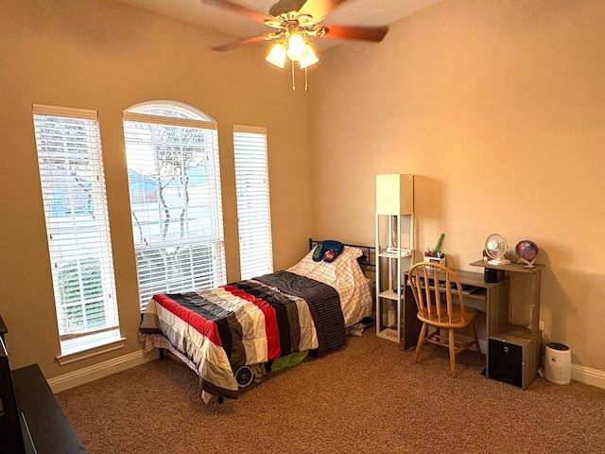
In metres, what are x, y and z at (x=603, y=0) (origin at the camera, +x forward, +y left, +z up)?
(2.46, -1.95, 1.47)

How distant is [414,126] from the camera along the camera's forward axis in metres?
3.53

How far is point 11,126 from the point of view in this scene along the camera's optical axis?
2633mm

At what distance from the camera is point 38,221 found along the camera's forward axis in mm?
2770

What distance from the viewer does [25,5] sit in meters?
2.65

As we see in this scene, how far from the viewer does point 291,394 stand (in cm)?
275

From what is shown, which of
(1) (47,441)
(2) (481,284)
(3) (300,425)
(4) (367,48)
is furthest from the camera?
(4) (367,48)

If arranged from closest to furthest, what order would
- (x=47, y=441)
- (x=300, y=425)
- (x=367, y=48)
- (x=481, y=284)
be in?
(x=47, y=441) → (x=300, y=425) → (x=481, y=284) → (x=367, y=48)

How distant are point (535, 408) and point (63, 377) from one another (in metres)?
3.38

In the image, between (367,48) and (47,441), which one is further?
(367,48)

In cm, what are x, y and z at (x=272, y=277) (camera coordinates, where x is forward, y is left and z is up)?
(391, 31, -52)

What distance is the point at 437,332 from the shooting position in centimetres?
331

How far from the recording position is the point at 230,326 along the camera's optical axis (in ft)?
8.91

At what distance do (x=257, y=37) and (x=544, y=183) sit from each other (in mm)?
2287

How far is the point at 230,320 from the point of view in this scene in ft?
9.01

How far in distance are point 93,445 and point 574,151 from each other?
12.1 ft

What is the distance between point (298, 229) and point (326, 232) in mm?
338

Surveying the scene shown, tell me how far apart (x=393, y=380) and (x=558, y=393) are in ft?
3.65

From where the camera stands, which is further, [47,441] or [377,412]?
[377,412]

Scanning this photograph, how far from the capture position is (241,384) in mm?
2826

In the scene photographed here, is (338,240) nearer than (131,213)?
No

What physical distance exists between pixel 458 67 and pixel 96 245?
3.31m

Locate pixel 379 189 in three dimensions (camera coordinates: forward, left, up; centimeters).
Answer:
(355, -72, 35)
